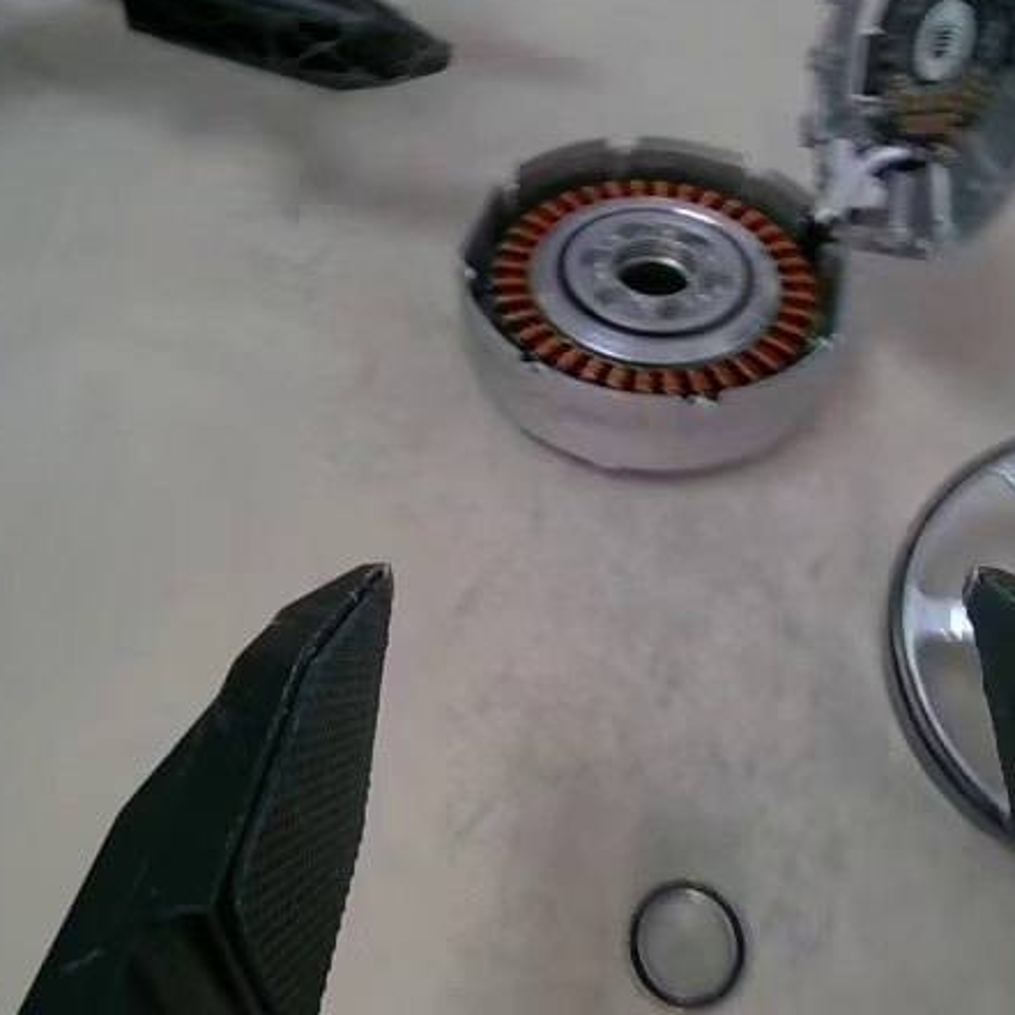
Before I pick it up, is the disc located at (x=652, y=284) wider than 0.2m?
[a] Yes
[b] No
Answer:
[b] No
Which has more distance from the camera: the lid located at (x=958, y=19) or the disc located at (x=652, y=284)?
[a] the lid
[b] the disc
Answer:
[b] the disc
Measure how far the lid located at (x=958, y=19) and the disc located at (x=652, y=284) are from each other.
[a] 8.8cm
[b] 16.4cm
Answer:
[a] 8.8cm
